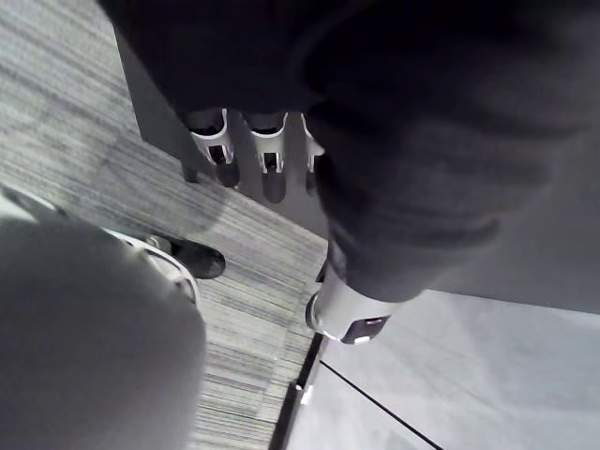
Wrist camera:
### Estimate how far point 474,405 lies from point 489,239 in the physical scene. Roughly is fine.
40 centimetres

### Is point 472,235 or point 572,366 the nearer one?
Point 472,235

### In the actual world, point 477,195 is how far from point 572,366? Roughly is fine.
38 centimetres

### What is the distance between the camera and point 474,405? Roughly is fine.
36 centimetres

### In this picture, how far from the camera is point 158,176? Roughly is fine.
55 centimetres

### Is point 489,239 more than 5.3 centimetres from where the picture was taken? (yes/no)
Yes

